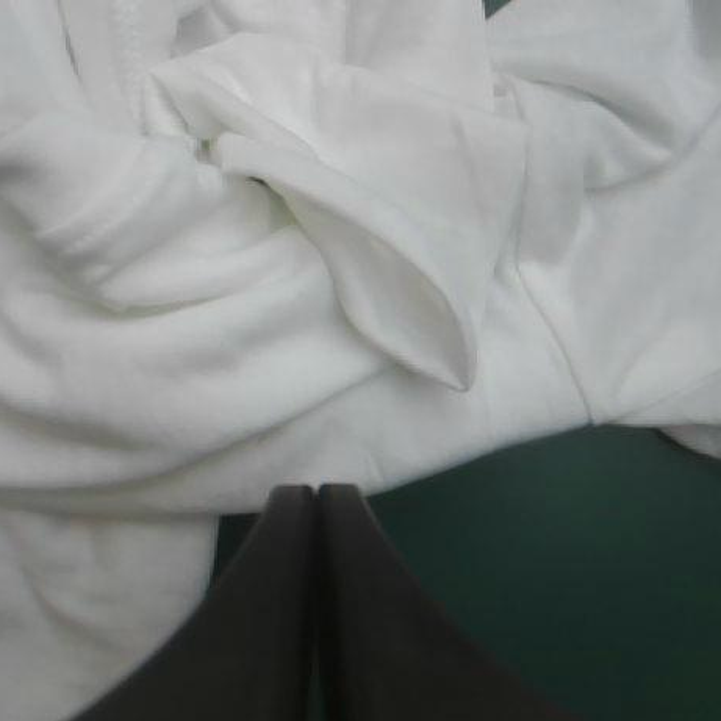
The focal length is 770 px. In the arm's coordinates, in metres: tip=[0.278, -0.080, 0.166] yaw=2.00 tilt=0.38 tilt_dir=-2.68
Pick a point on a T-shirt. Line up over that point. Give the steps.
T-shirt: at (211, 313)
Spot straight below the gripper: (325, 467)
Offset right in the picture ≈ -0.023 m
Offset up in the picture ≈ 0.038 m
Picture right, in the arm's axes = (cos(yaw), sin(yaw)) = (cos(2.00), sin(2.00)) = (-0.416, 0.909)
Picture up, in the arm's axes = (-sin(yaw), cos(yaw)) = (-0.909, -0.416)
Move = offset right × picture right + offset up × picture up = -0.023 × (-0.416, 0.909) + 0.038 × (-0.909, -0.416) = (-0.025, -0.037) m
Goal = tip + move = (0.278, -0.080) + (-0.025, -0.037) = (0.253, -0.117) m
Distance to move = √((-0.025)² + (-0.037)²) = 0.045 m
Lined up to begin with (within 0.02 m)? 0.045 ≥ 0.02, so no
